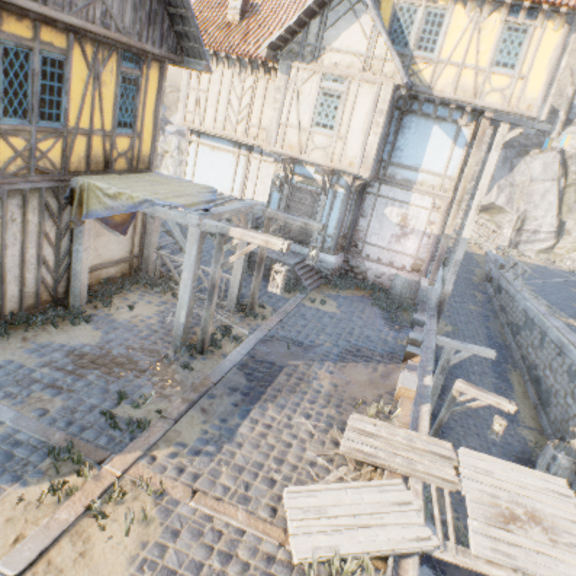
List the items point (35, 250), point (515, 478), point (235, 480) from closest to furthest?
point (235, 480), point (515, 478), point (35, 250)

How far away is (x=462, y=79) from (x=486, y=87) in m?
0.81

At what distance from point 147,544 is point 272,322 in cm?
722

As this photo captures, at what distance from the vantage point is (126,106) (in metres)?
11.1

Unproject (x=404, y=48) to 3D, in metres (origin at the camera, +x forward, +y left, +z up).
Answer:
(14.65, -3.73, 7.67)

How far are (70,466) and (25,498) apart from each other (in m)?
0.70

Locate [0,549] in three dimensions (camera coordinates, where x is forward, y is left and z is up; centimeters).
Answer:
(543, 325, -296)

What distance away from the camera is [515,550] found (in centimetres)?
658

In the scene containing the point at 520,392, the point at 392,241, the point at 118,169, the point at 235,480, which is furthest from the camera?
the point at 520,392

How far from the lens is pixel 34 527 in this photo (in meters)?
5.76

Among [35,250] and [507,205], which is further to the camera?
[507,205]

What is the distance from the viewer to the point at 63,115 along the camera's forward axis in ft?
30.9

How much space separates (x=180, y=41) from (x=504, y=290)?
63.9 ft

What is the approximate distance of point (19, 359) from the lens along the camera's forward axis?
884 centimetres

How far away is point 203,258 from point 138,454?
10.1m

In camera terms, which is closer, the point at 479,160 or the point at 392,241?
the point at 392,241

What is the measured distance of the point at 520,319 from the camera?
20964 mm

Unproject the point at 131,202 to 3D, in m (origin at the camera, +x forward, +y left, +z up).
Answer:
(9.69, 3.20, 1.77)

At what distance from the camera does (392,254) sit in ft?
56.0

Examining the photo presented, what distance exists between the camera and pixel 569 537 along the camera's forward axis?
23.0 ft

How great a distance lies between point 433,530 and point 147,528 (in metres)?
7.52

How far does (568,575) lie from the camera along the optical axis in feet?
20.7

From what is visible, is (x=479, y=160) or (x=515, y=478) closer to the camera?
(x=515, y=478)
